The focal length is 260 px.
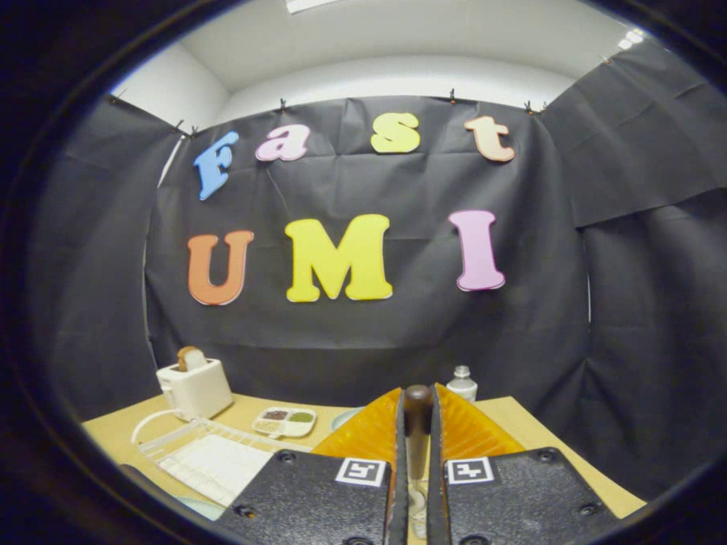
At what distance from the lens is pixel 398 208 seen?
0.888 m

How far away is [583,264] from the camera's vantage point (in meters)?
0.725

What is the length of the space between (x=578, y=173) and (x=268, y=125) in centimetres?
137.7

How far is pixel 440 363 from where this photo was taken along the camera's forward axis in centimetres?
77.7

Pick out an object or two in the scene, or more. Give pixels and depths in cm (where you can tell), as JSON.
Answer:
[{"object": "small clear bottle", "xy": [462, 383]}, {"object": "tan table", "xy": [539, 430], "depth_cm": 38.7}, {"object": "spoon", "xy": [418, 412]}, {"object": "white dish rack", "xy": [210, 460]}, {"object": "white toaster", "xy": [196, 387]}, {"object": "small divided dish", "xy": [285, 422], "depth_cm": 56.1}]

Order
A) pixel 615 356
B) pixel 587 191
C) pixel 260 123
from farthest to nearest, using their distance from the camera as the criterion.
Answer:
pixel 260 123
pixel 587 191
pixel 615 356

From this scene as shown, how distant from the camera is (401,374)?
78.0cm

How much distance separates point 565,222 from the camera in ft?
2.529

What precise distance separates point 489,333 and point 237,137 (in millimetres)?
1432

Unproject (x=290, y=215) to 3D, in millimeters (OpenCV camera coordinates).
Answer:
(-272, -232, 900)

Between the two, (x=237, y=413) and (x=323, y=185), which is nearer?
(x=237, y=413)

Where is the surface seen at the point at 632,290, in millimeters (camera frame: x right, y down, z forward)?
(847, 53, 488)

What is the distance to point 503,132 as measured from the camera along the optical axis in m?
0.889

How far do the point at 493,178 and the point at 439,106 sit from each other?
0.515 m

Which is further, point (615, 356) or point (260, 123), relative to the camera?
point (260, 123)

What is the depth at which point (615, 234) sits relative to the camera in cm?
56.4

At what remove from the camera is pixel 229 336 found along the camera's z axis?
0.842m

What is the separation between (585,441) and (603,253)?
35.47 inches
